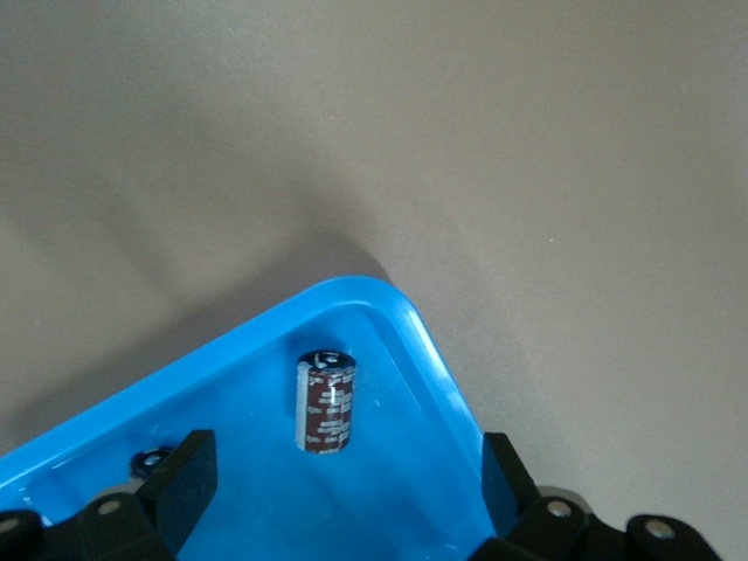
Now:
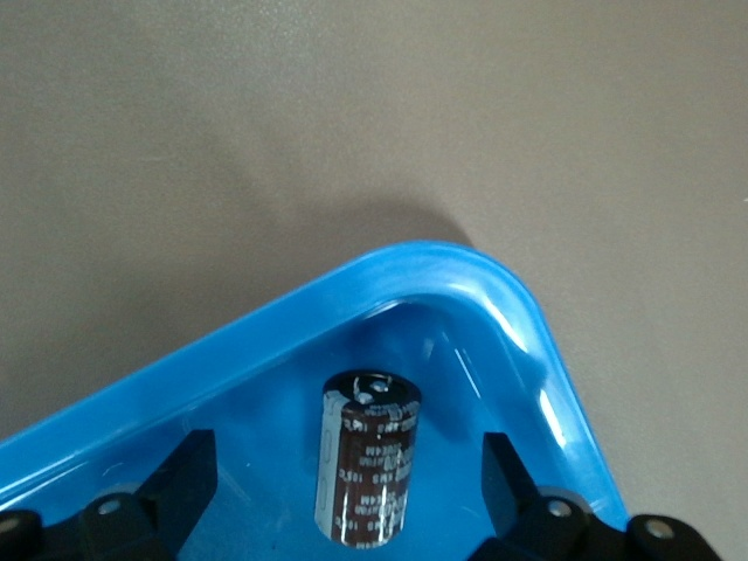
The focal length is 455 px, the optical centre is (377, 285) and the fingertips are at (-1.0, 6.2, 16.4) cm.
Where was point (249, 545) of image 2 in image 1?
[254, 466]
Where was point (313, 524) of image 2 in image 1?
[294, 443]
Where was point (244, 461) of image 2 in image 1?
[246, 411]
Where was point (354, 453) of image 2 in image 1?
[315, 396]
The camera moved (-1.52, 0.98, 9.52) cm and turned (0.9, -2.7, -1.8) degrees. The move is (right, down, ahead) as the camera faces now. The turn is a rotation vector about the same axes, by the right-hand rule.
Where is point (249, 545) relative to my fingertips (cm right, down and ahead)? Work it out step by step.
Match in image 1: (254, 466)
Lens distortion: small
Without the rotation = (254, 466) rotated by (-0.9, 2.7, 1.8) degrees = (270, 469)
Shift in y = 469 − 545 = -76 px
Pixels from centre = 469 − 285 = 184 px
Depth = (focal length × move down − pixels from centre × move ahead) ÷ shift = (455 × 0.98 − 184 × 9.52) ÷ (-76) = (445.9 − 1751.68) ÷ (-76) = -1305.78 ÷ (-76) = 17.2 cm
Right of the camera ≈ -4.9 cm
Down from the camera ≈ 10.0 cm
Offset = (right, down, depth) − fingertips = (-4.9, 10.0, 17.2) − (-1.0, 6.2, 16.4) = (-3.9, 3.8, 0.8) cm
Between the fingers? no
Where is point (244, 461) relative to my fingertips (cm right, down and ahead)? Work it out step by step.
Match in image 1: (246, 411)
Lens distortion: small
Without the rotation = (246, 411) rotated by (-0.9, 2.7, 1.8) degrees = (264, 413)
Shift in y = 413 − 461 = -48 px
Pixels from centre = 413 − 285 = 128 px
Depth = (focal length × move down − pixels from centre × move ahead) ÷ shift = (455 × 0.98 − 128 × 9.52) ÷ (-48) = (445.9 − 1218.56) ÷ (-48) = -772.66 ÷ (-48) = 16.1 cm
Right of the camera = (x − centre x) × depth ÷ focal length = (244 − 377) × 16.1 ÷ 455 = -4.7 cm
Down from the camera = (y − centre y) × depth ÷ focal length = (461 − 285) × 16.1 ÷ 455 = 6.2 cm
Offset = (right, down, depth) − fingertips = (-4.7, 6.2, 16.1) − (-1.0, 6.2, 16.4) = (-3.7, 0.0, -0.3) cm
Between the fingers? maybe
